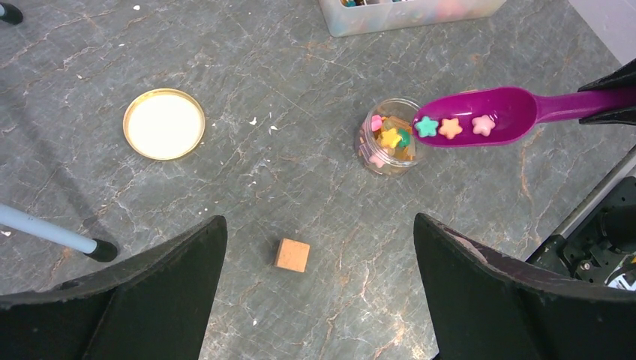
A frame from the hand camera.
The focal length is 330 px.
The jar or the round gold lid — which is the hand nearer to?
the jar
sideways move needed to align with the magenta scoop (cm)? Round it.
20 cm right
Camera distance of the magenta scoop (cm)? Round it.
~33 cm
